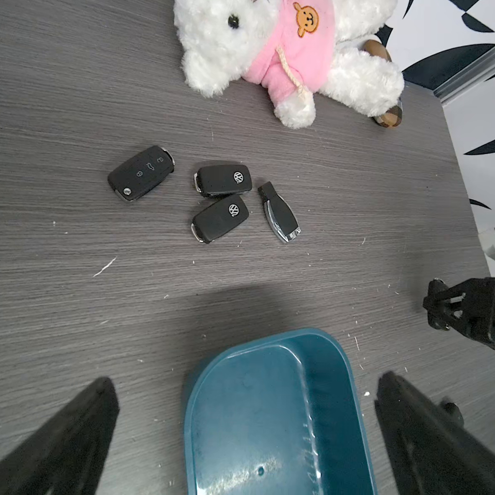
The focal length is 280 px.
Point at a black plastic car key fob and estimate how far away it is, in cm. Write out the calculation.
Pixel: (221, 180)
Opposite edges: (221, 164), (224, 195)
Size in the image = sqrt((224 - 221)**2 + (195 - 164)**2) = 31 px
Real size ~ 3.5 cm
Depth = focal length * real size / size in the image = 280 * 3.5 / 31 = 31.6 cm
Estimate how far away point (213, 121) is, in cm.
35.7
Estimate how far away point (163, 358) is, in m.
0.265
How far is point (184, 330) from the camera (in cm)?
27.9
